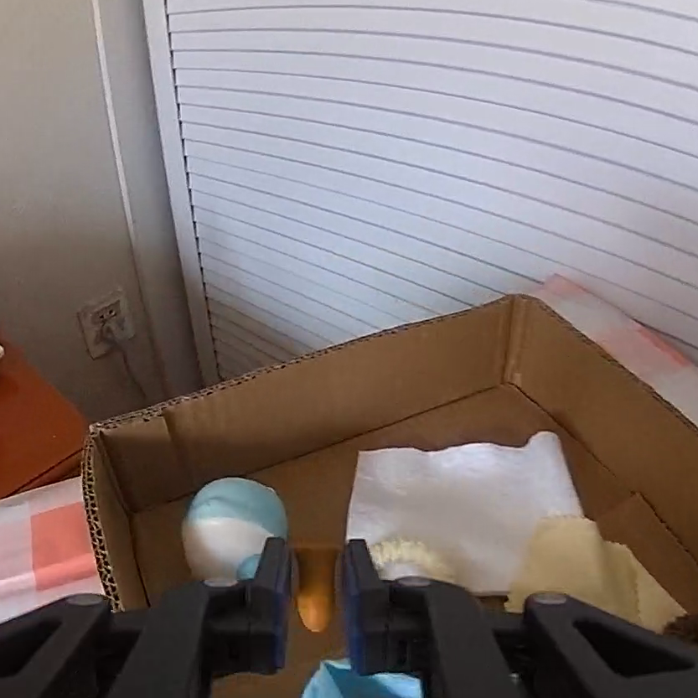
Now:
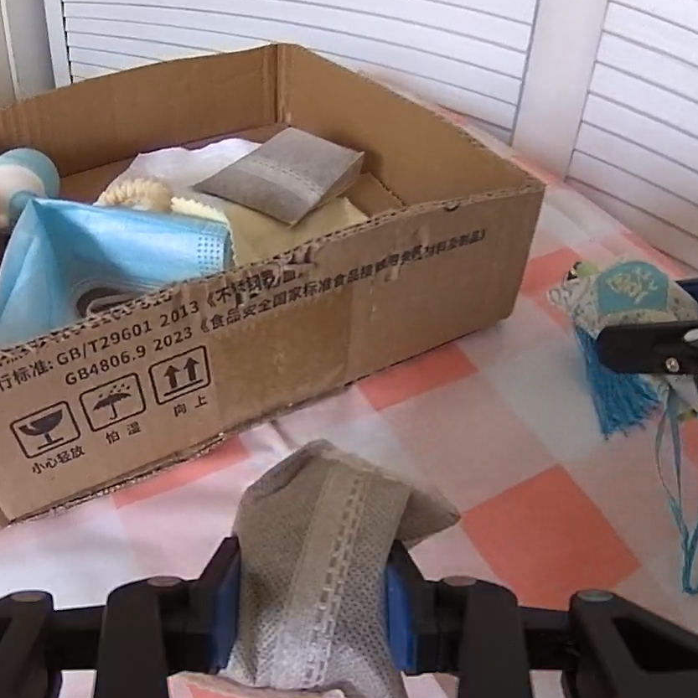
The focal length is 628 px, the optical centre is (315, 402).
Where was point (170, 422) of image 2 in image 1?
out of view
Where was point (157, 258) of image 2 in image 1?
out of view
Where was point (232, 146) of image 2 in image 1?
[480, 452]
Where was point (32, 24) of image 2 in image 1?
[148, 162]
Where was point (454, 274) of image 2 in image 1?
out of view
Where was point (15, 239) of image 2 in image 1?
out of view
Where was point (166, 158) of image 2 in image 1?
[400, 465]
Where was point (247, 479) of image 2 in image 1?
out of view
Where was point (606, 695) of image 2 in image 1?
on the gripper
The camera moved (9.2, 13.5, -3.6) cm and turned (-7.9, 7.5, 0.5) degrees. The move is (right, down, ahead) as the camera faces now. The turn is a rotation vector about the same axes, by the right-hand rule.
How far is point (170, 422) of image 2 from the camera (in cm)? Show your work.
Same point in image 1: out of view, so can't triangulate
Estimated depth: about 21.2 cm
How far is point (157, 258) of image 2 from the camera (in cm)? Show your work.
Same point in image 1: out of view, so can't triangulate
Estimated depth: about 23.5 cm
